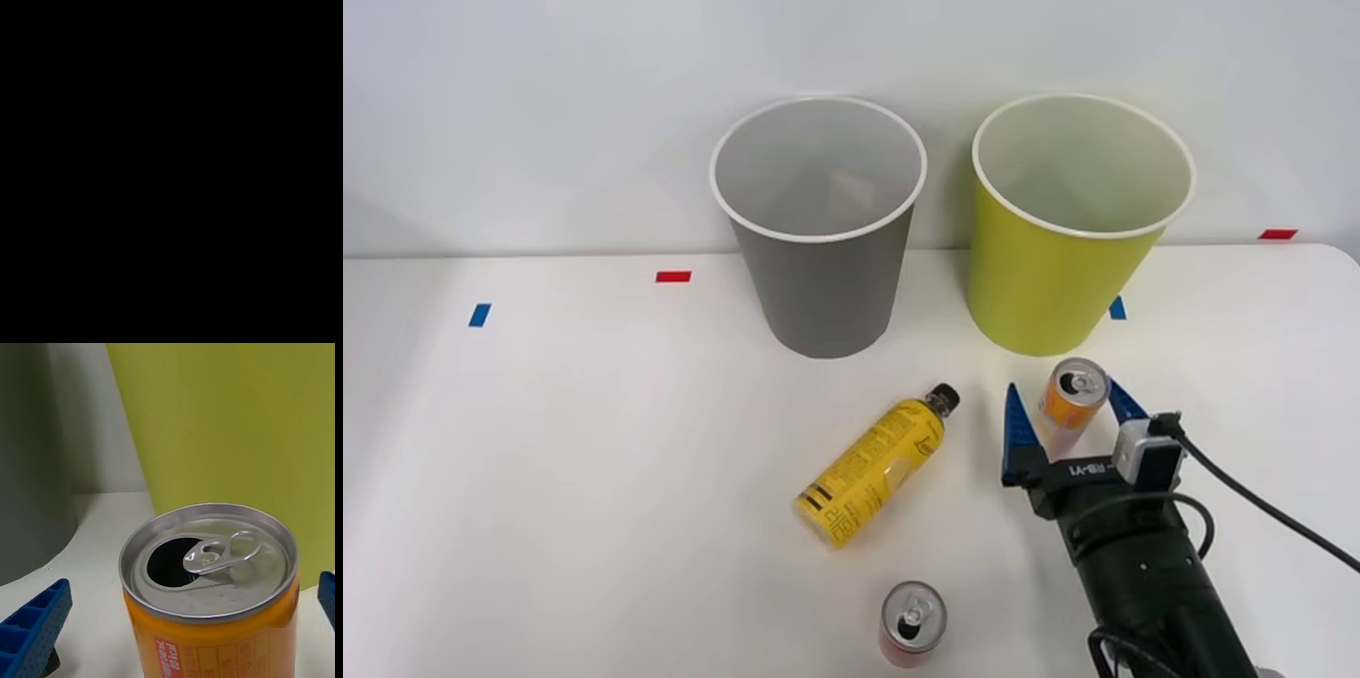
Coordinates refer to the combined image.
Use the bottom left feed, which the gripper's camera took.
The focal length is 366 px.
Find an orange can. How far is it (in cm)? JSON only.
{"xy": [211, 627], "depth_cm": 8.5}
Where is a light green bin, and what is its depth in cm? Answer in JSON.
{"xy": [252, 368], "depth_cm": 17.9}
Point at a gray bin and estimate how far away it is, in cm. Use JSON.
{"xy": [11, 425], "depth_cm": 27.5}
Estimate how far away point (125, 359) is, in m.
0.203
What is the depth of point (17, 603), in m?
0.285
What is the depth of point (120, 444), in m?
0.416
